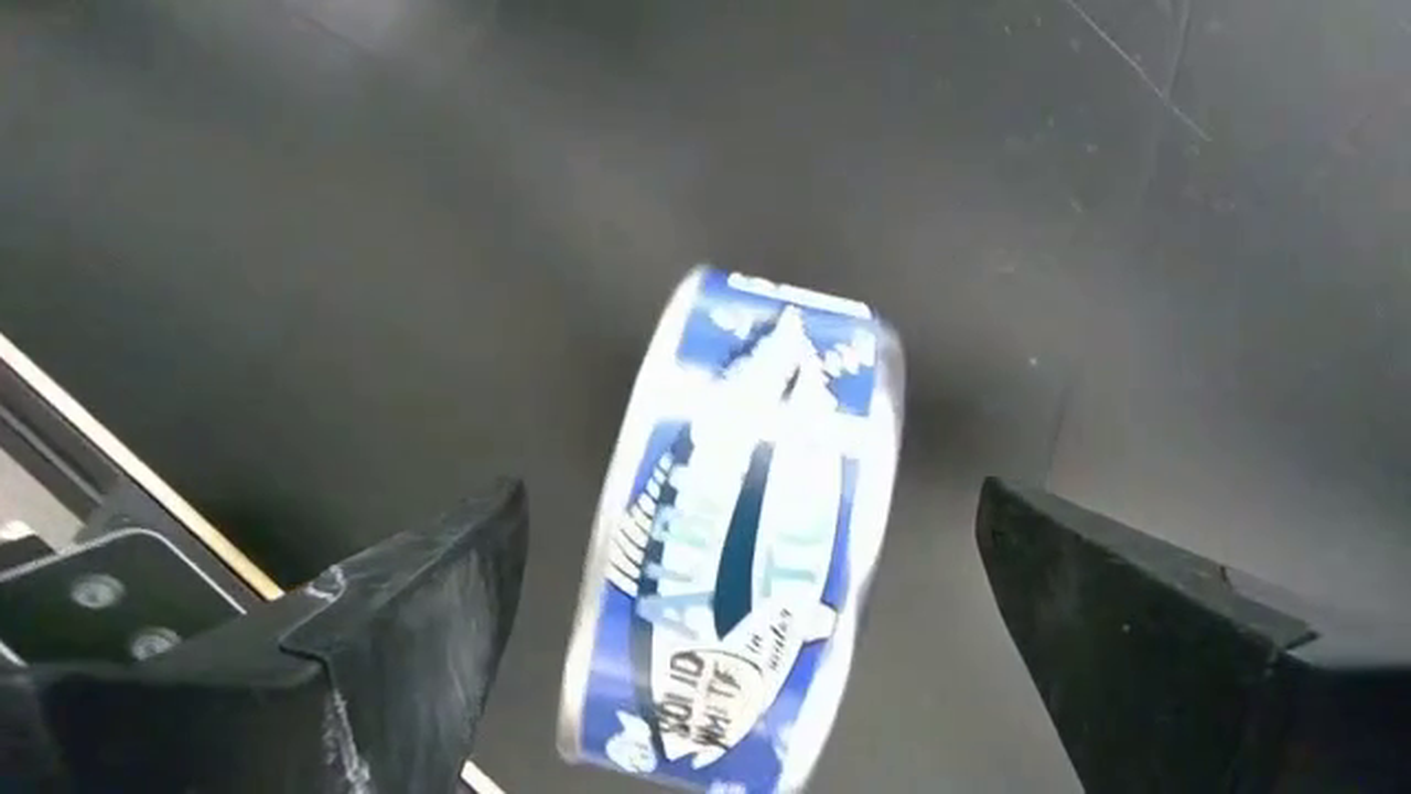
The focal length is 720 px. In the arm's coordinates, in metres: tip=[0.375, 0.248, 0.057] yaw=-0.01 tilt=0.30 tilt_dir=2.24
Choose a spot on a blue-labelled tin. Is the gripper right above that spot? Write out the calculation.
Blue-labelled tin: pixel (739, 519)
Where the gripper would land: (773, 515)
Offset right in the image ≈ -0.001 m
Offset up in the image ≈ 0.008 m
Image right, in the arm's axes = (cos(yaw), sin(yaw)) = (cos(-0.01), sin(-0.01)) = (1.000, -0.010)
Image up, in the arm's axes = (-sin(yaw), cos(yaw)) = (0.010, 1.000)
Move = offset right · image right + offset up · image up = -0.001 · (1.000, -0.010) + 0.008 · (0.010, 1.000) = (-0.001, 0.008) m
Goal = tip + move = (0.375, 0.248) + (-0.001, 0.008) = (0.374, 0.256) m
Length of the move = √((-0.001)² + 0.008²) = 0.008 m
Lined up (within 0.02 m)? 0.008 < 0.02, so yes
